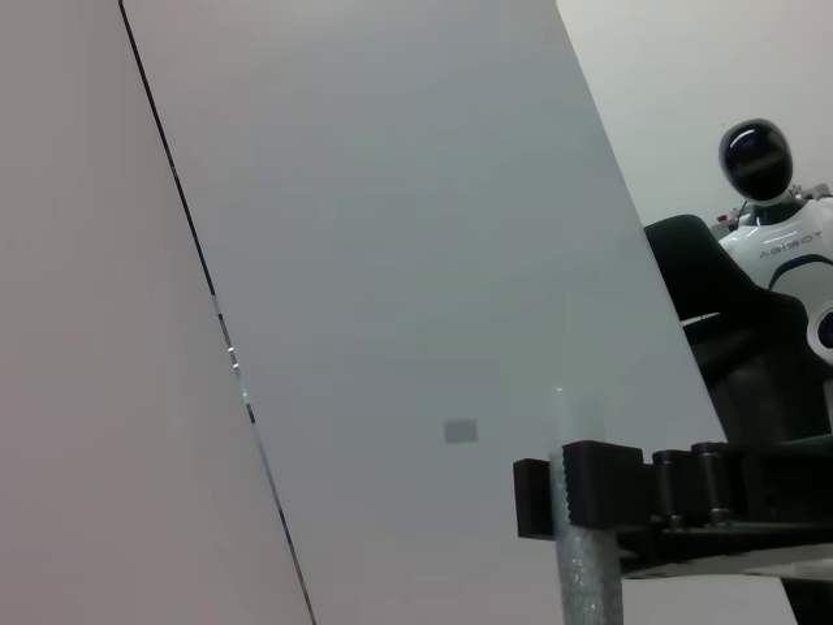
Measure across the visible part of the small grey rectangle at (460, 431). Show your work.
True span ≈ 2.9 cm
Edges: (444, 431), (477, 431)
Span in the image = 477 - 444 = 33 px
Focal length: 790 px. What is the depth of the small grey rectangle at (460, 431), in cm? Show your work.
Depth = focal length × true span / span in the image = 790 × 2.9 / 33 = 69.4 cm
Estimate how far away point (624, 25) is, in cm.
247.6
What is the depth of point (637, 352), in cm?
64.3
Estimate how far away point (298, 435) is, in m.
0.743
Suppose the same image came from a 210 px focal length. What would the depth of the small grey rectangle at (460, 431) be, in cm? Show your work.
Depth = focal length × true span / span in the image = 210 × 2.9 / 33 = 18.5 cm
